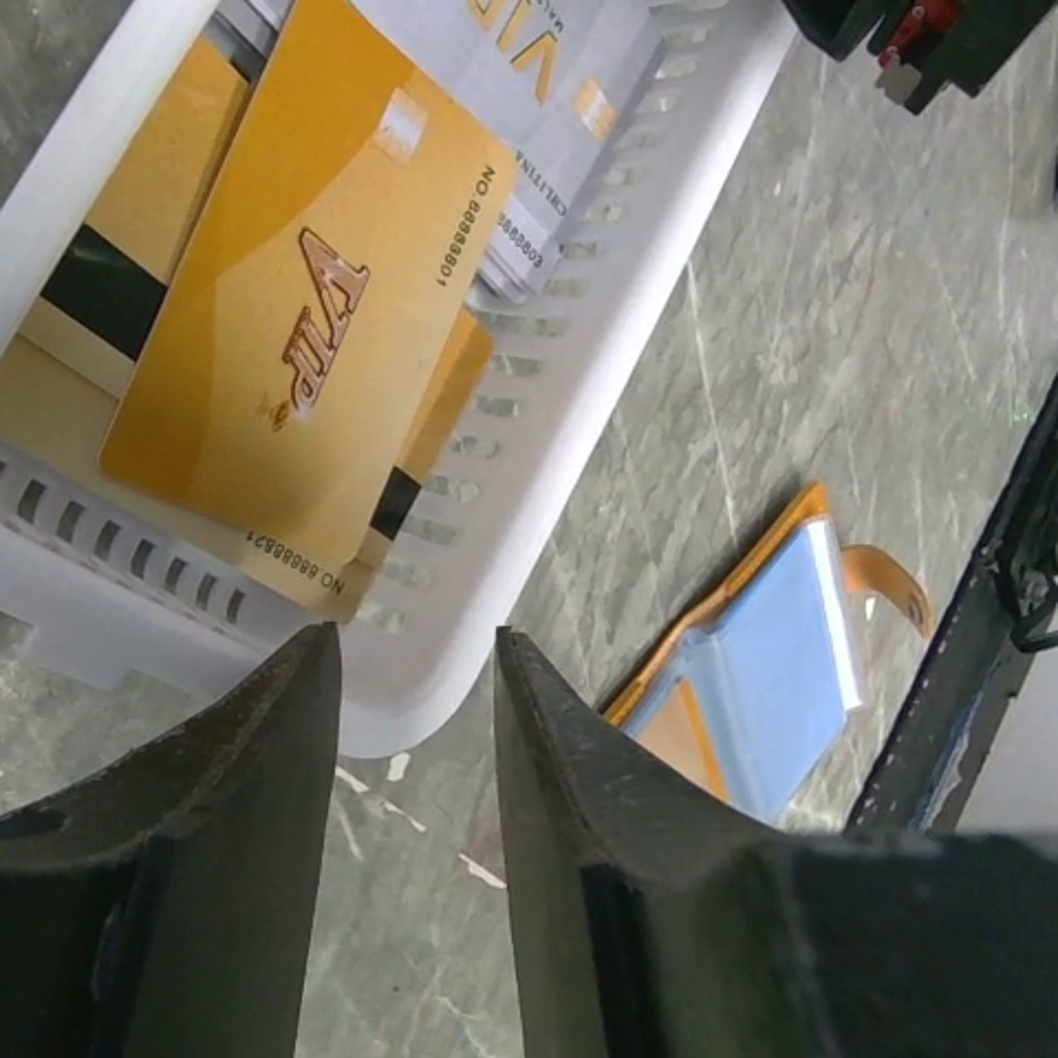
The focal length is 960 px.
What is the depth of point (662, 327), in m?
0.260
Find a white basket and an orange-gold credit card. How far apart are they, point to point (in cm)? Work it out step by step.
White basket: pixel (126, 600), depth ≈ 14.5 cm
Orange-gold credit card: pixel (360, 192), depth ≈ 16.3 cm
Difference in the image plane ≈ 7.7 cm
Depth difference = 16.3 - 14.5 = 1.8 cm
Distance = √(difference in the image plane² + depth difference²) = √(7.7² + 1.8²) = 7.9 cm
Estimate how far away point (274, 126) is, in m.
0.151
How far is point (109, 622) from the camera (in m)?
0.142
